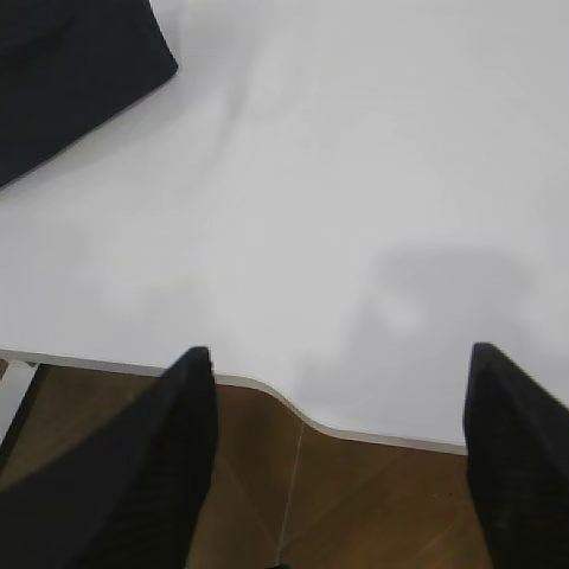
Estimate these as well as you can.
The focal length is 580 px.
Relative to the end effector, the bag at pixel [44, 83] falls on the left.
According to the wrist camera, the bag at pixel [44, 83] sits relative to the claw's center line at 1.4 centimeters up.
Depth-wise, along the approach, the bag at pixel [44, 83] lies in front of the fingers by 36.5 centimeters.
